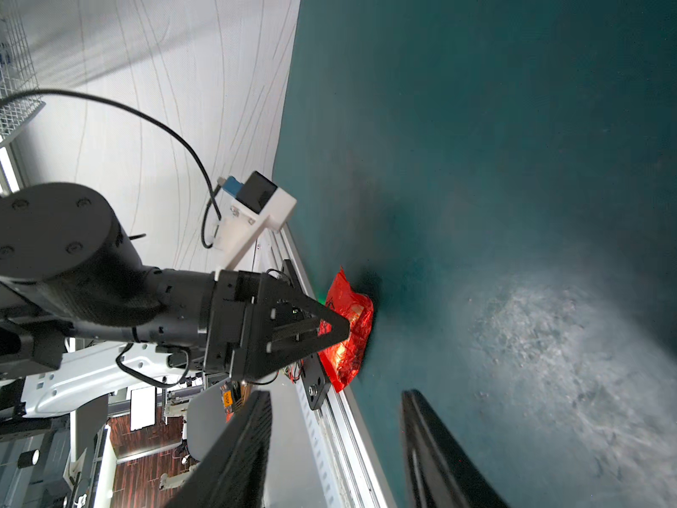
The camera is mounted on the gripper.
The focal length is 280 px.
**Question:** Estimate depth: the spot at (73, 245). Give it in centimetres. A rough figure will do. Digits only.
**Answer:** 15

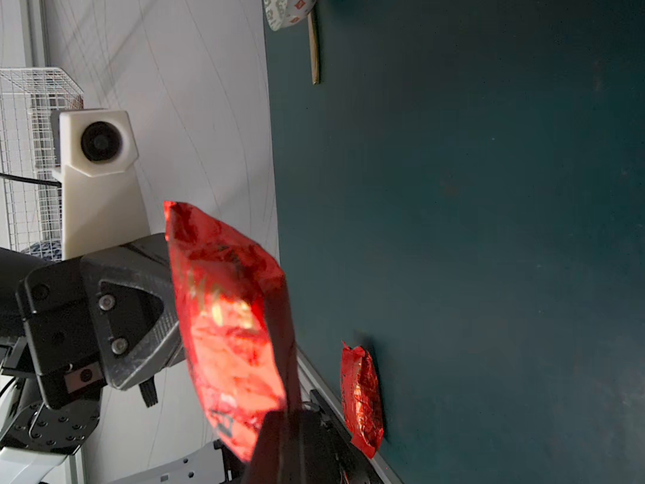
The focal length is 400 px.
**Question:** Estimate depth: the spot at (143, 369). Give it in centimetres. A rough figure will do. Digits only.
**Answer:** 19

